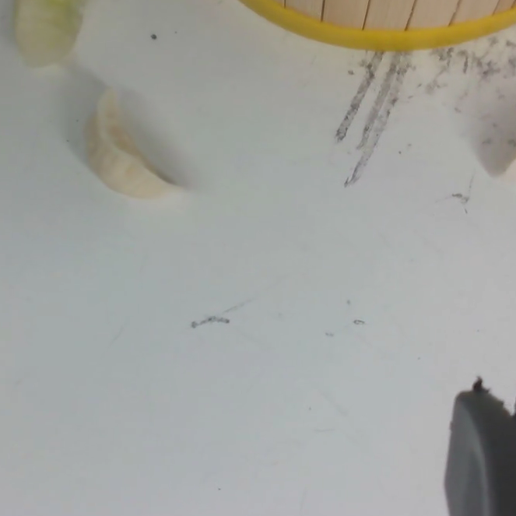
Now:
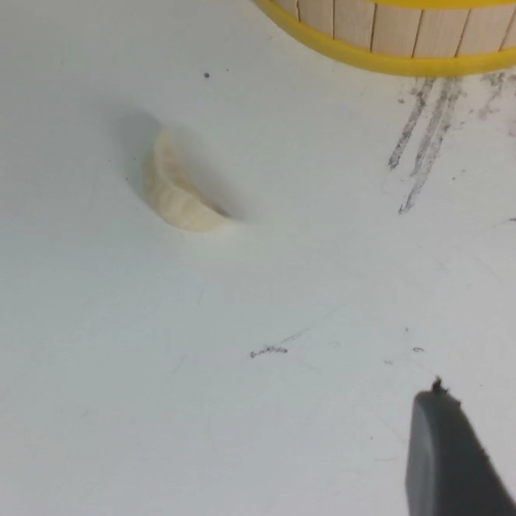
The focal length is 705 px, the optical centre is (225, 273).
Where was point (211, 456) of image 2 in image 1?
[148, 426]
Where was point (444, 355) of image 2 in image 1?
[383, 328]
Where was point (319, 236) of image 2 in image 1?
[264, 207]
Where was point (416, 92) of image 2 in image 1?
[366, 63]
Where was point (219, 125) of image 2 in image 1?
[165, 89]
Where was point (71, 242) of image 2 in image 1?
[8, 205]
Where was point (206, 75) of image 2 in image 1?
[153, 36]
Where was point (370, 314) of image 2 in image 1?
[312, 285]
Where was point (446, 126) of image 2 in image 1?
[394, 99]
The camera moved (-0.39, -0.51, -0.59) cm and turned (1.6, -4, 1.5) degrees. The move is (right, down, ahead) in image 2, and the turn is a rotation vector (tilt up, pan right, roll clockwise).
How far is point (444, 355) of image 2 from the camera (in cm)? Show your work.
Match in image 1: (383, 328)
Lens distortion: small
Corrected for the turn = (383, 328) rotated by (-1.6, 4, -1.5) degrees = (438, 344)
Parallax in y = 344 − 355 = -11 px
Pixels from centre = 344 − 273 = 71 px
Depth = (focal length × move down − pixels from centre × move ahead) / parallax = (705 × (-0.51) − 71 × (-0.59)) / (-11) = (-359.55 − (-41.89)) / (-11) = -317.66 / (-11) = 28.9 cm
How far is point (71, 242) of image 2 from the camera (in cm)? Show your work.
Match in image 1: (8, 205)
Lens distortion: small
Corrected for the turn = (8, 205) rotated by (-1.6, 4, -1.5) degrees = (60, 231)
Parallax in x = 60 − 71 = -11 px
Pixels from centre = 60 − 225 = -165 px
Depth = (focal length × move right − pixels from centre × move ahead) / parallax = (705 × (-0.39) − (-165) × (-0.59)) / (-11) = (-274.95 − 97.35) / (-11) = -372.3 / (-11) = 33.8 cm
